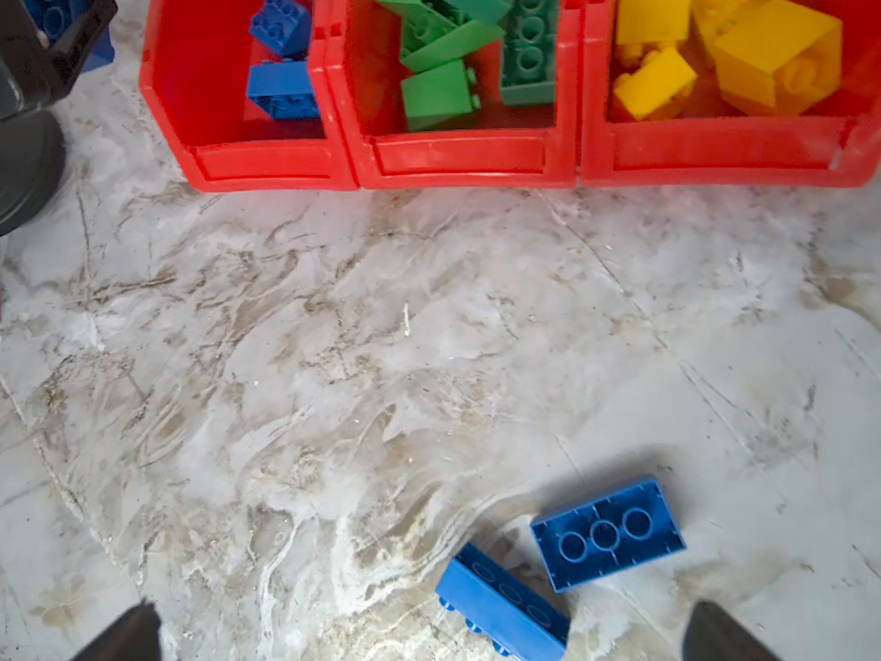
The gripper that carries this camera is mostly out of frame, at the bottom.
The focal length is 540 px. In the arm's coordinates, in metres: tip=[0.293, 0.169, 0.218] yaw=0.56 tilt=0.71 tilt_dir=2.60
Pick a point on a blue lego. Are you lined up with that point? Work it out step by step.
Blue lego: at (617, 530)
Going straight down, the gripper lands at: (556, 490)
Error right in the image ≈ 0.030 m
Error up in the image ≈ -0.013 m
Image right, in the arm's axes = (cos(yaw), sin(yaw)) = (cos(0.56), sin(0.56)) = (0.847, 0.531)
Image up, in the arm's axes = (-sin(yaw), cos(yaw)) = (-0.531, 0.847)
Move = error right × image right + error up × image up = 0.030 × (0.847, 0.531) + (-0.013) × (-0.531, 0.847) = (0.032, 0.005) m
Target = tip + move = (0.293, 0.169) + (0.032, 0.005) = (0.325, 0.174) m
Distance to move = √(0.032² + 0.005²) = 0.032 m
Lined up (within 0.02 m)? 0.032 ≥ 0.02, so no
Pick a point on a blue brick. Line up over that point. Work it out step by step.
Blue brick: at (278, 90)
Going straight down, the gripper lands at: (556, 490)
Error right in the image ≈ -0.152 m
Error up in the image ≈ 0.220 m
Image right, in the arm's axes = (cos(yaw), sin(yaw)) = (cos(0.56), sin(0.56)) = (0.847, 0.531)
Image up, in the arm's axes = (-sin(yaw), cos(yaw)) = (-0.531, 0.847)
Move = error right × image right + error up × image up = -0.152 × (0.847, 0.531) + 0.220 × (-0.531, 0.847) = (-0.246, 0.106) m
Target = tip + move = (0.293, 0.169) + (-0.246, 0.106) = (0.047, 0.275) m
Distance to move = √((-0.246)² + 0.106²) = 0.268 m
Already lined up (within 0.02 m)? 0.268 ≥ 0.02, so no
